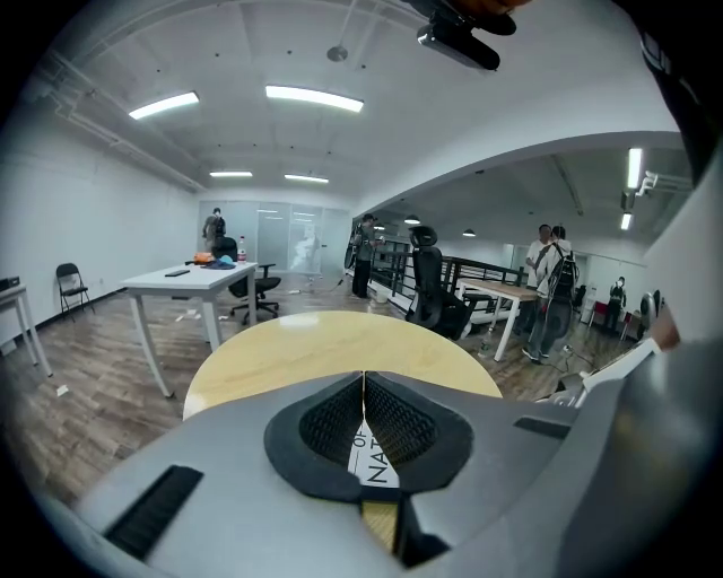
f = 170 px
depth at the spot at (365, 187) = 4.86 m
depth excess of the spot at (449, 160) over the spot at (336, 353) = 1.49 m
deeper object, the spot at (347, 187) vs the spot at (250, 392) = the spot at (347, 187)
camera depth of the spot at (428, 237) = 1.18 m
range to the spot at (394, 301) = 3.18 m
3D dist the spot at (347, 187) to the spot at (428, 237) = 5.39 m
